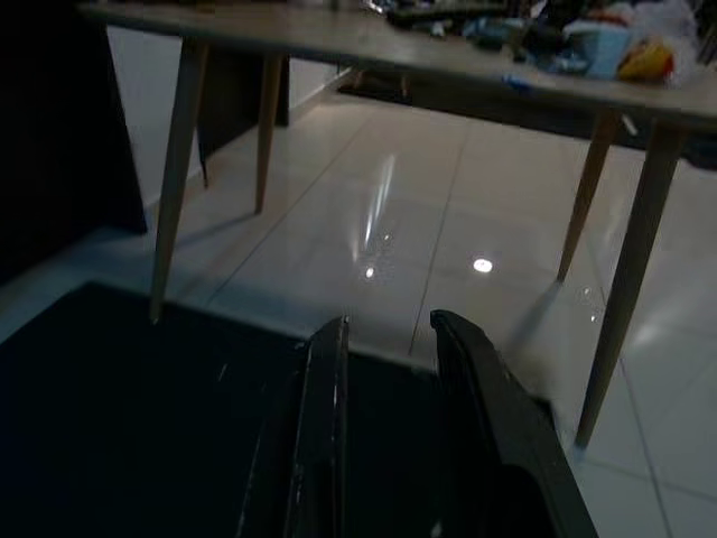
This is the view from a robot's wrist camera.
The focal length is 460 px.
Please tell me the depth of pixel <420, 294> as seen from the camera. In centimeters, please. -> 132.6cm
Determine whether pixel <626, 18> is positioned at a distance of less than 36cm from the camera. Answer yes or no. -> No
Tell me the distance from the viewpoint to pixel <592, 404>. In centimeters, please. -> 91.5cm
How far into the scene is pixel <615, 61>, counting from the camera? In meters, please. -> 0.714m
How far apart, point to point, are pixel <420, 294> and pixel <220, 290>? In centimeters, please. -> 56.7cm
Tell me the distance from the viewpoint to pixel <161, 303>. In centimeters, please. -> 112.6cm
